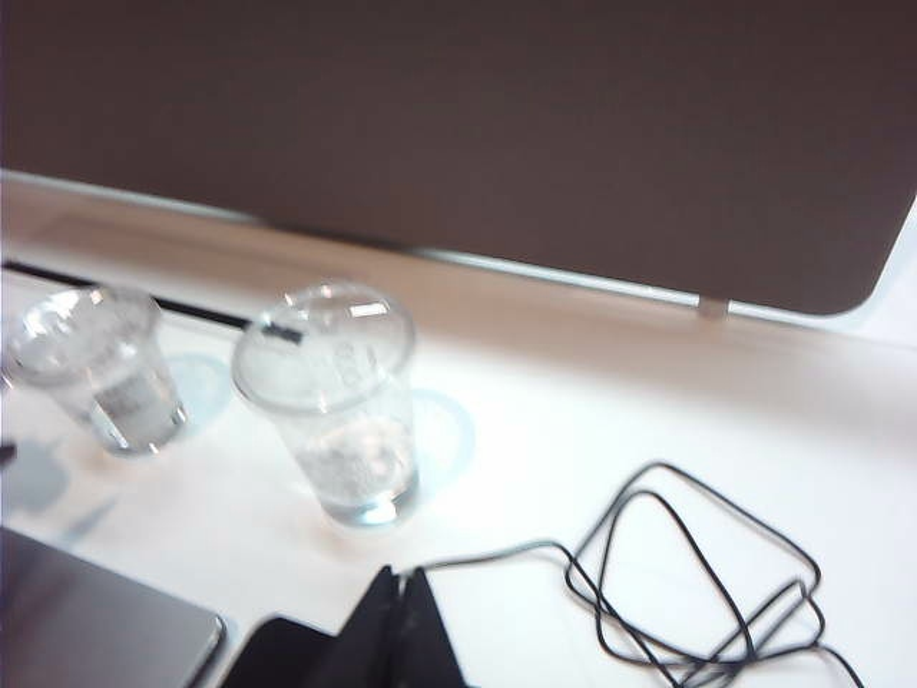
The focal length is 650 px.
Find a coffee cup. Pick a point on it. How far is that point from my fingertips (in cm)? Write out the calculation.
Where the fingertips would meet: at (405, 595), depth: about 9.6 cm
Coffee cup: at (101, 367), depth: about 41.0 cm
Forward = object depth - fingertip depth = 41.0 - 9.6 = 31.4 cm
Right of the fingertips: about -22.0 cm
Down from the fingertips: about -2.1 cm
Total distance = sqrt(forward^2 + right^2 + down^2) = sqrt(31.4^2 + (-22.0)^2 + (-2.1)^2) = 38.4 cm
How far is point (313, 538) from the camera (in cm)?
42.1
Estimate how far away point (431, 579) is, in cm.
39.4
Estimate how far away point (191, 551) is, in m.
0.42
